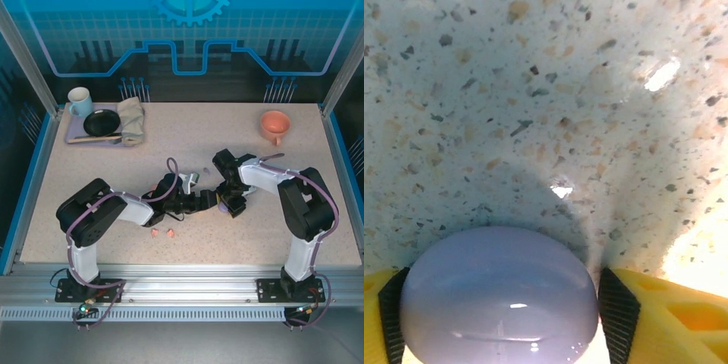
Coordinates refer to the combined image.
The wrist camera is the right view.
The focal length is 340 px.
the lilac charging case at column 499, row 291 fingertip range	0.9 in
